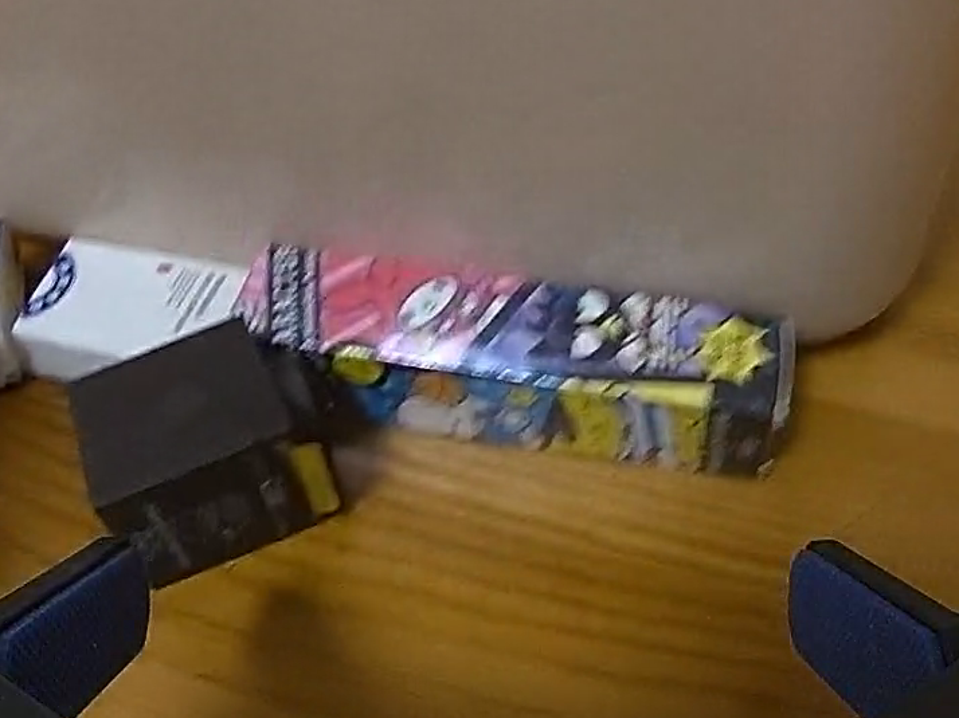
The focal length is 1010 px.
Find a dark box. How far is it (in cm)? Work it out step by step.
Location: (202, 443)
Endpoints: (89, 494), (314, 405)
Size in the image = sqrt((314 - 89)^2 + (494 - 405)^2) = 242 px
Actual size ≈ 4.5 cm
Distance = focal length * actual size / size in the image = 1010 * 4.5 / 242 = 18.8 cm
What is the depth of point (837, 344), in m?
0.216
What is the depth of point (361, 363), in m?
0.198
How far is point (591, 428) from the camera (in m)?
0.194
